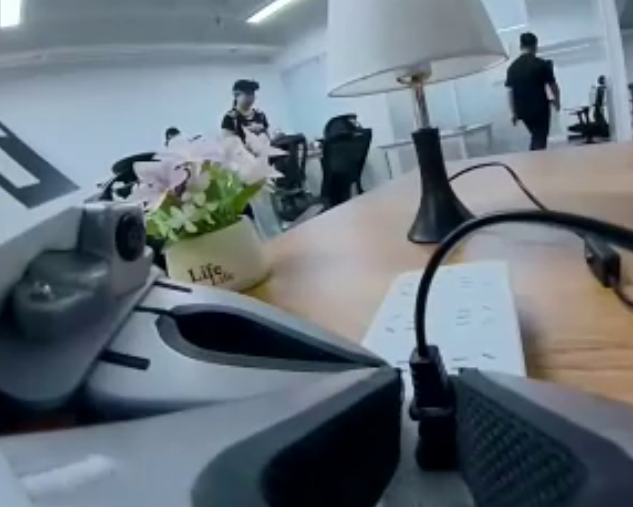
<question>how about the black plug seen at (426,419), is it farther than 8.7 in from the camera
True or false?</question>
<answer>false</answer>
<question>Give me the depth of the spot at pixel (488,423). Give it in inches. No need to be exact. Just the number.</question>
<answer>3</answer>
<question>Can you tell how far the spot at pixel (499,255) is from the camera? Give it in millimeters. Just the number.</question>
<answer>291</answer>
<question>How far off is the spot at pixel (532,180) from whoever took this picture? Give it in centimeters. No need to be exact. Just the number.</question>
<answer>49</answer>
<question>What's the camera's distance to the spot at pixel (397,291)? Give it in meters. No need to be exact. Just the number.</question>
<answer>0.24</answer>
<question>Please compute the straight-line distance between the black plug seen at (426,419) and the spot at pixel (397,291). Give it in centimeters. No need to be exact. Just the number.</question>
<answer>14</answer>
